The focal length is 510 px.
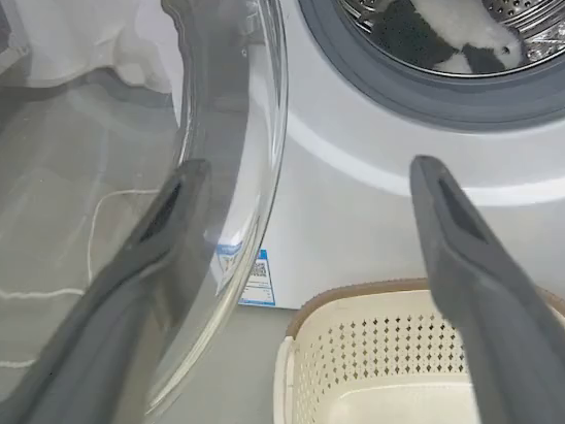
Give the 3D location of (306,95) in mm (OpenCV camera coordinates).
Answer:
(23, -113, 483)

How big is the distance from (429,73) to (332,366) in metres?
0.349

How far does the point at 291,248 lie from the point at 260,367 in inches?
6.69

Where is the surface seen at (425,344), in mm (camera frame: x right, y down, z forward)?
(164, 152, 597)

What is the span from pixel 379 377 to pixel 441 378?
0.073 meters

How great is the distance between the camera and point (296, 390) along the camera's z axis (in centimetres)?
51.4

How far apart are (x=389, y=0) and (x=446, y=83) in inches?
7.30

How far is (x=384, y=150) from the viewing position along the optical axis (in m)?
0.507

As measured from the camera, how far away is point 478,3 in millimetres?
614

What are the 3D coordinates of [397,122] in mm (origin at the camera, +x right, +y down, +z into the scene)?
(112, -88, 485)

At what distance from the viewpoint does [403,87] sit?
1.525ft

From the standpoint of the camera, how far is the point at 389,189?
0.521 metres

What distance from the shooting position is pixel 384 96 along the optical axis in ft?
1.540

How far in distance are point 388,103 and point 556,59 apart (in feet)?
0.557

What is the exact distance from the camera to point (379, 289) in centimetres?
55.2

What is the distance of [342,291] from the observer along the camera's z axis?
0.548m

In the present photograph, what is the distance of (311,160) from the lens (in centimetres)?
51.4

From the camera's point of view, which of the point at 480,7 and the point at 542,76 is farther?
the point at 480,7

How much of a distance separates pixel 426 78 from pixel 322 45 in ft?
0.409
